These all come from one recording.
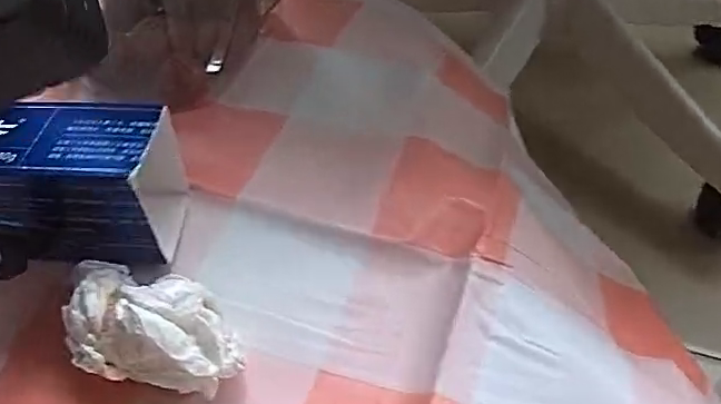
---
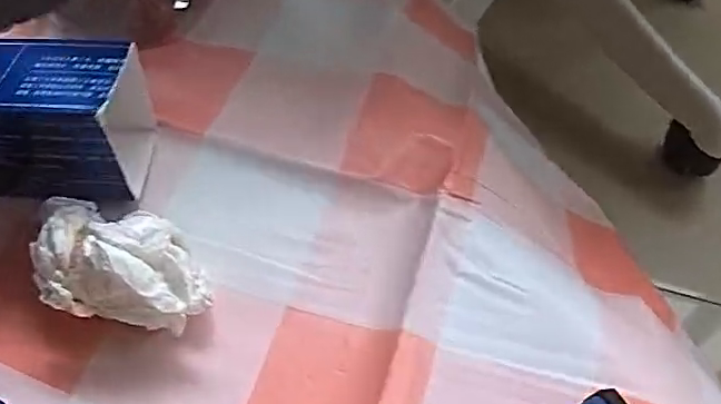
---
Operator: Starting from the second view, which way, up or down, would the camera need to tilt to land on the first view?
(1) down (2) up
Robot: 2
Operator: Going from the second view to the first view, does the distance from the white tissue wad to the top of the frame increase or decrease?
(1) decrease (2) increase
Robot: 2
